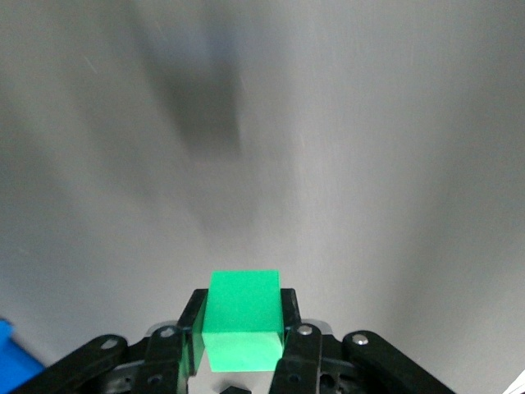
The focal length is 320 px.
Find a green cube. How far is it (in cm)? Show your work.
Pixel: (243, 318)
Edge pixels: (241, 271), (244, 371)
Size in the image = √((244 − 241)² + (371 − 271)²) = 100 px
True size ≈ 4.4 cm
Distance from the camera = focal length × true size / size in the image = 320 × 4.4 / 100 = 14.1 cm
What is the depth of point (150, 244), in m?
0.275
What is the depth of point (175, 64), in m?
0.189
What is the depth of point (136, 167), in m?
0.230
